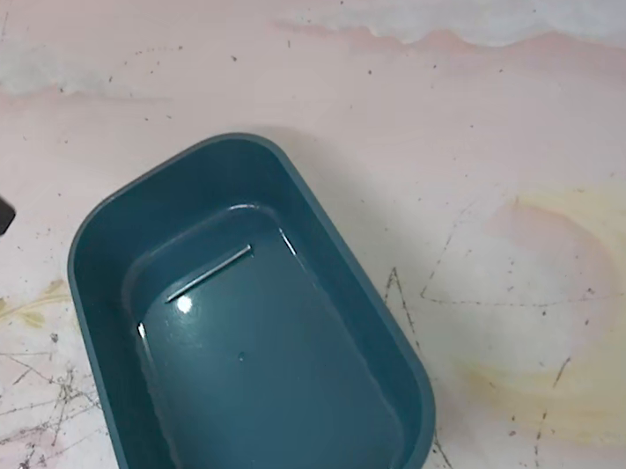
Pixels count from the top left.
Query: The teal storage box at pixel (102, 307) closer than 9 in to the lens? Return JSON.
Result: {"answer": false}
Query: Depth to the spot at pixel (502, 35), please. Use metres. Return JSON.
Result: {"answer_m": 0.502}
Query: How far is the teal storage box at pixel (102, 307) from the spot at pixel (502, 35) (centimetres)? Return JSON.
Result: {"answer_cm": 34.5}
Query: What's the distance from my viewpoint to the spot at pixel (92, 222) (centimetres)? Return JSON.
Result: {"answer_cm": 39.6}
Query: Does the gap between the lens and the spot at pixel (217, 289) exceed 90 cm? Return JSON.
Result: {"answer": false}
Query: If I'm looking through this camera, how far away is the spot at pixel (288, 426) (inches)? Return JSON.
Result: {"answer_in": 14.6}
